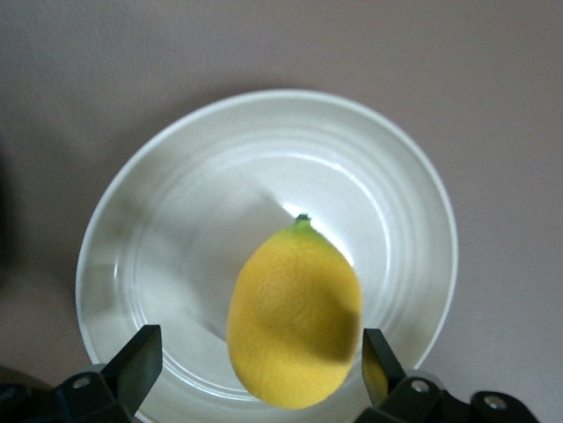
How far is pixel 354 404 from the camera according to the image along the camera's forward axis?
0.217m

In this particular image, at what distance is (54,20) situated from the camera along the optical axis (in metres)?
0.147

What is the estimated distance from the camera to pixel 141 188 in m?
0.153

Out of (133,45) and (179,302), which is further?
(179,302)

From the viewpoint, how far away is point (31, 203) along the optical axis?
0.160 metres

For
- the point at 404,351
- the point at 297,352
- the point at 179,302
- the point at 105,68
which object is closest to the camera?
the point at 297,352

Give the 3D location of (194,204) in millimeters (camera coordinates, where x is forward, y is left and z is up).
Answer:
(172, 45, 5)

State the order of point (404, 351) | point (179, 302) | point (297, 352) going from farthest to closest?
point (404, 351) > point (179, 302) > point (297, 352)

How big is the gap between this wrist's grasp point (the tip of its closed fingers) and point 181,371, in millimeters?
56

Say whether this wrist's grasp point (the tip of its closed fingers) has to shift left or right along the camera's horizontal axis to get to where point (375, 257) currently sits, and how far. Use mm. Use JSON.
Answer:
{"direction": "right", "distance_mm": 65}

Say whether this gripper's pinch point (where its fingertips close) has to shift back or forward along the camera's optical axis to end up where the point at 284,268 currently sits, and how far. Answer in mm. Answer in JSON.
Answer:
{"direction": "back", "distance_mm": 26}

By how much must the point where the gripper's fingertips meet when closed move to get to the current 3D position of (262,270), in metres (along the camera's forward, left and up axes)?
(-0.022, -0.001, 0.039)

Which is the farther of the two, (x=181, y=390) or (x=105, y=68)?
(x=181, y=390)

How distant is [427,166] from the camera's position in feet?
0.575

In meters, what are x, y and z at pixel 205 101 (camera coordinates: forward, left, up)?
(0.168, 0.039, 0.056)

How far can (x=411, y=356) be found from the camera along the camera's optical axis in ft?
0.696

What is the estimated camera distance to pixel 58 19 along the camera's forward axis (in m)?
0.147

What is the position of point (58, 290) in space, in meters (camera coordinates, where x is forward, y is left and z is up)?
(0.172, 0.115, -0.038)

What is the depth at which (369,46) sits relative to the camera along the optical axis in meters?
0.181

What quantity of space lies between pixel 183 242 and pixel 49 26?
112mm

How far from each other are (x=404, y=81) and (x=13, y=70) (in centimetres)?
19.0

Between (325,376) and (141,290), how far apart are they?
0.099m

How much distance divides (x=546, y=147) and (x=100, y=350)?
28.9cm

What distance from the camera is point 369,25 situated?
0.179 m

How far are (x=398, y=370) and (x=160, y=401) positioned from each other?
5.16 inches

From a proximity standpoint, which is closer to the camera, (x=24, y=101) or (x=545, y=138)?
(x=24, y=101)

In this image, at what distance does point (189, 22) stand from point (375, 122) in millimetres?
99
